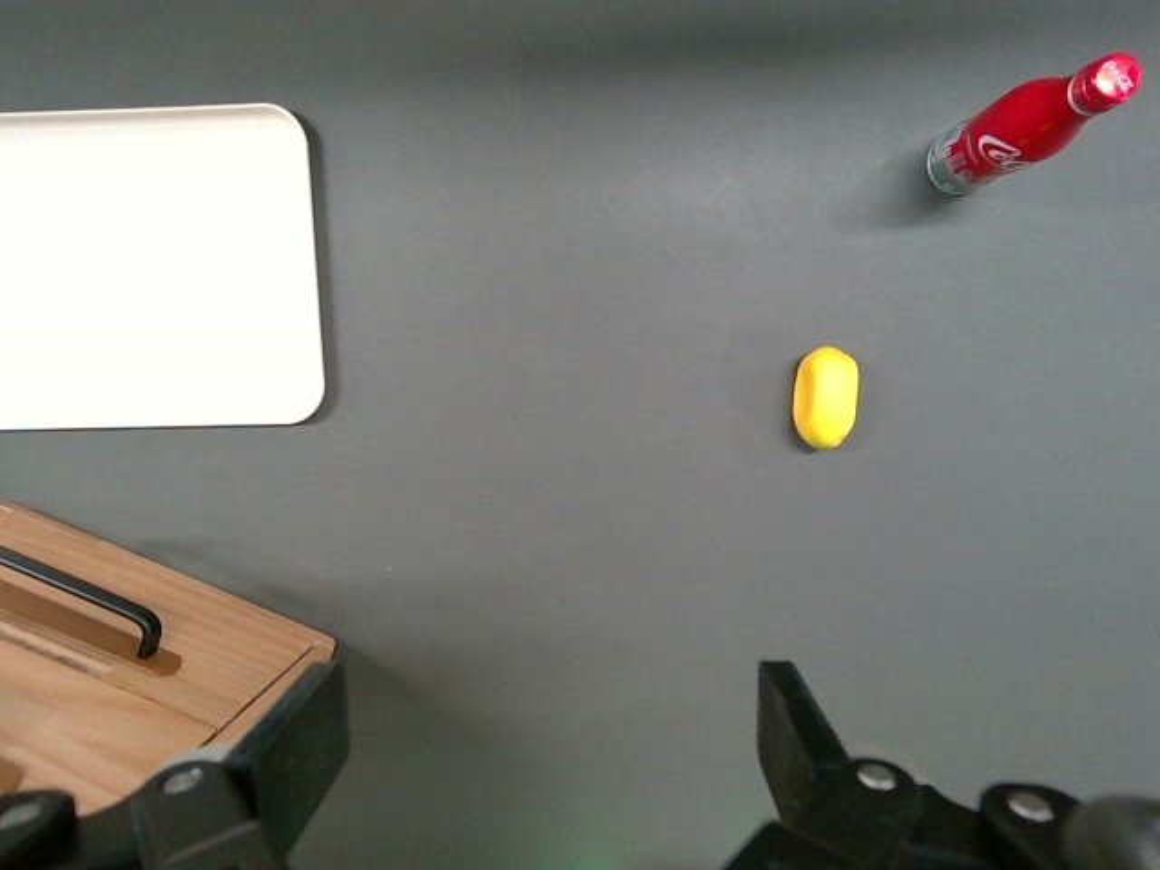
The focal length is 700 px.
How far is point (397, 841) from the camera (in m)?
0.646
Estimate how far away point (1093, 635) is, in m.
0.612
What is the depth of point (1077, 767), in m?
0.626
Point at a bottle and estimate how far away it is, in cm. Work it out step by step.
Location: (1037, 116)
Edges: (1017, 87), (1051, 155)
Size in pixels = sqrt((1051 - 1017)^2 + (155 - 87)^2) = 76 px
Actual size: about 4.9 cm
Depth = focal length * actual size / size in pixels = 700 * 4.9 / 76 = 45.1 cm
